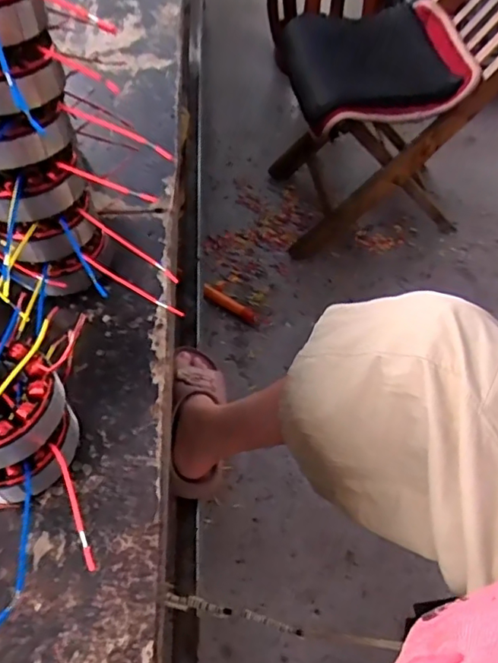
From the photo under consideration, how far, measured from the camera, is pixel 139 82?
726 mm

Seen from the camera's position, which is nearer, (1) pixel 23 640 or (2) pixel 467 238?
(1) pixel 23 640

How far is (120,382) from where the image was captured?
44.6cm

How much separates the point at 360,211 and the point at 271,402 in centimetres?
72.0

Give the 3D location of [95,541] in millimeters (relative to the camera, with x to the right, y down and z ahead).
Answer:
(-103, 143, 365)

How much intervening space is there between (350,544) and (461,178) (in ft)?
3.204

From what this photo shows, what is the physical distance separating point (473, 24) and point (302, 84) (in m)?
0.358

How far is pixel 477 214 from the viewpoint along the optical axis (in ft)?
4.243

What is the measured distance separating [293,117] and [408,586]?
1290 millimetres

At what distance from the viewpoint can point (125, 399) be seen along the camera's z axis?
434 millimetres

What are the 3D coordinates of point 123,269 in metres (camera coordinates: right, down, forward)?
(-0.116, -0.056, 0.520)

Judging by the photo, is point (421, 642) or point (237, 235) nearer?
point (421, 642)

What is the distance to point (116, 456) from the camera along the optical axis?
0.405 metres

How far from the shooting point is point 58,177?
435 mm

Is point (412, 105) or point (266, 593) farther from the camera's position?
point (412, 105)

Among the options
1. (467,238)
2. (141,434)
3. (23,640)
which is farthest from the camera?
(467,238)

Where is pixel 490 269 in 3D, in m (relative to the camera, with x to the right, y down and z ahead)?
(0.553, -0.138, 1.218)

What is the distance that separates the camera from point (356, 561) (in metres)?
0.865

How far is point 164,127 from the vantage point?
2.214 feet

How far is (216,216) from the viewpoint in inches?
53.41

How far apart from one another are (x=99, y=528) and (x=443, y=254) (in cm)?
109.1

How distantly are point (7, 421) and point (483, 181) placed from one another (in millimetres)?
1325

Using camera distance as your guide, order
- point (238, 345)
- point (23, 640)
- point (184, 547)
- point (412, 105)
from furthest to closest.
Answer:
1. point (238, 345)
2. point (412, 105)
3. point (184, 547)
4. point (23, 640)
